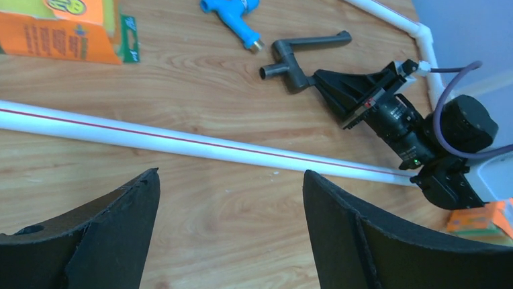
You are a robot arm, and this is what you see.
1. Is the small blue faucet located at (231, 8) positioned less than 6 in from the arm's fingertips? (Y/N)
N
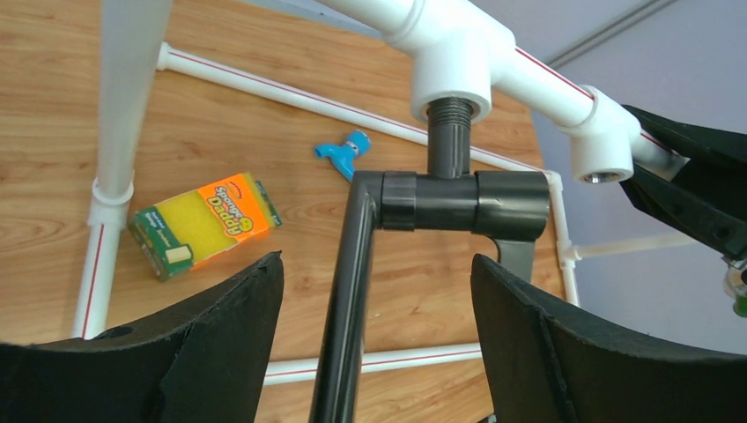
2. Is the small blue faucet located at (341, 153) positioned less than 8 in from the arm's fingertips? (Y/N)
N
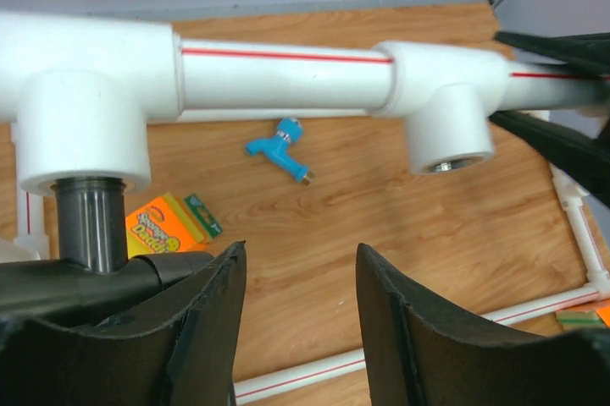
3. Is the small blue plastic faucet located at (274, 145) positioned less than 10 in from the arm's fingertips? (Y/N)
N
